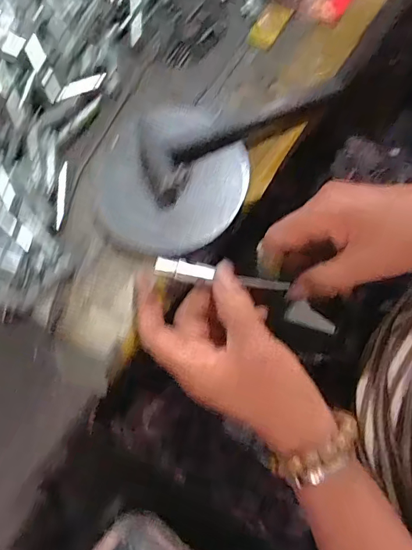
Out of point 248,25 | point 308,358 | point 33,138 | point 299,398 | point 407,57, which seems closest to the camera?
point 299,398

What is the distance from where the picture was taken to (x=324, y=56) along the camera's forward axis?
38.6 centimetres

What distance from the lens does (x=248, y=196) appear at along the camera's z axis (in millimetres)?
360

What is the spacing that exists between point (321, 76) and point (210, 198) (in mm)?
148

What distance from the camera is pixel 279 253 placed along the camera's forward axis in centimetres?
31.4

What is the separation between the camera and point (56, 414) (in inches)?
12.55

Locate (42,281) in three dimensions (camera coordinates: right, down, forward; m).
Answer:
(-0.126, 0.005, 0.337)

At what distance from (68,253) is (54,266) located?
15mm

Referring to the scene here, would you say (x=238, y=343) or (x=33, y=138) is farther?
(x=33, y=138)

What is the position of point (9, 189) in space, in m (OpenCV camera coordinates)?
(-0.152, -0.066, 0.339)

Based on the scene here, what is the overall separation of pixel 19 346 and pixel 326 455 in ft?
0.756

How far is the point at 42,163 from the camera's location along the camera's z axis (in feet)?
1.176

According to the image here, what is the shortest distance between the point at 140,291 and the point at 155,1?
0.946 feet

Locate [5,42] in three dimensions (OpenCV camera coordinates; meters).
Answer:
(-0.163, -0.188, 0.356)

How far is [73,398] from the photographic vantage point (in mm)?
321

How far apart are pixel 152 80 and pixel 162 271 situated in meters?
0.188

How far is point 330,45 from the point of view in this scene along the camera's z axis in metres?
0.389

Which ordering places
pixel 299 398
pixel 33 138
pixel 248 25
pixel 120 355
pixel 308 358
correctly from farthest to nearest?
pixel 308 358, pixel 248 25, pixel 33 138, pixel 120 355, pixel 299 398

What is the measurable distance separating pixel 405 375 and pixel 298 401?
0.493ft

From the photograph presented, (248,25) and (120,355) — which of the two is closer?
(120,355)

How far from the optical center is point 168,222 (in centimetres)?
34.7

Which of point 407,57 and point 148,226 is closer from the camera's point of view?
point 148,226

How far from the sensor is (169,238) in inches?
13.50
